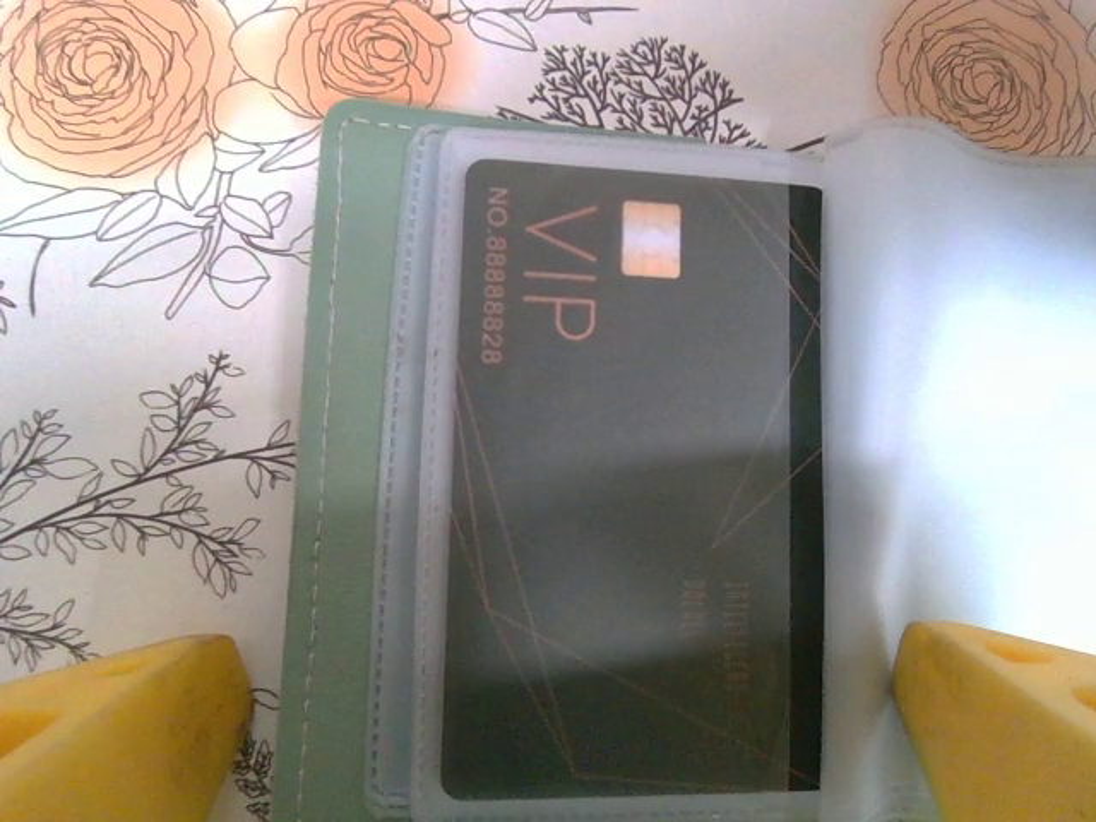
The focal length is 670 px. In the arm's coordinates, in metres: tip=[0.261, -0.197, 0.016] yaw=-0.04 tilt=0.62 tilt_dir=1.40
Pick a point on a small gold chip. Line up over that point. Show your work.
Small gold chip: pixel (649, 237)
Going straight down, the gripper lands at: (566, 656)
Gap right in the image ~ 0.012 m
Gap up in the image ~ 0.059 m
Image right, in the arm's axes = (cos(yaw), sin(yaw)) = (cos(-0.04), sin(-0.04)) = (0.999, -0.040)
Image up, in the arm's axes = (-sin(yaw), cos(yaw)) = (0.040, 0.999)
Move = gap right * image right + gap up * image up = 0.012 * (0.999, -0.040) + 0.059 * (0.040, 0.999) = (0.014, 0.058) m
New position = tip + move = (0.261, -0.197) + (0.014, 0.058) = (0.275, -0.139) m
Distance to move = sqrt(0.014**2 + 0.058**2) = 0.060 m
Lined up before moving (within 0.02 m)? 0.060 >= 0.02, so no
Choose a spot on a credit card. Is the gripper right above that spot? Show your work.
Credit card: pixel (634, 516)
Going straight down, the gripper lands at: (566, 656)
Gap right in the image ~ 0.008 m
Gap up in the image ~ 0.019 m
Image right, in the arm's axes = (cos(yaw), sin(yaw)) = (cos(-0.04), sin(-0.04)) = (0.999, -0.040)
Image up, in the arm's axes = (-sin(yaw), cos(yaw)) = (0.040, 0.999)
Move = gap right * image right + gap up * image up = 0.008 * (0.999, -0.040) + 0.019 * (0.040, 0.999) = (0.009, 0.019) m
New position = tip + move = (0.261, -0.197) + (0.009, 0.019) = (0.270, -0.178) m
Distance to move = sqrt(0.009**2 + 0.019**2) = 0.021 m
Lined up (within 0.02 m)? 0.021 >= 0.02, so no
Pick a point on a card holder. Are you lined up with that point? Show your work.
Card holder: pixel (351, 430)
Going straight down, the gripper lands at: (566, 656)
Gap right in the image ~ -0.030 m
Gap up in the image ~ 0.032 m
Image right, in the arm's axes = (cos(yaw), sin(yaw)) = (cos(-0.04), sin(-0.04)) = (0.999, -0.040)
Image up, in the arm's axes = (-sin(yaw), cos(yaw)) = (0.040, 0.999)
Move = gap right * image right + gap up * image up = -0.030 * (0.999, -0.040) + 0.032 * (0.040, 0.999) = (-0.029, 0.033) m
New position = tip + move = (0.261, -0.197) + (-0.029, 0.033) = (0.232, -0.164) m
Distance to move = sqrt((-0.029)**2 + 0.033**2) = 0.044 m
Lined up (within 0.02 m)? 0.044 >= 0.02, so no
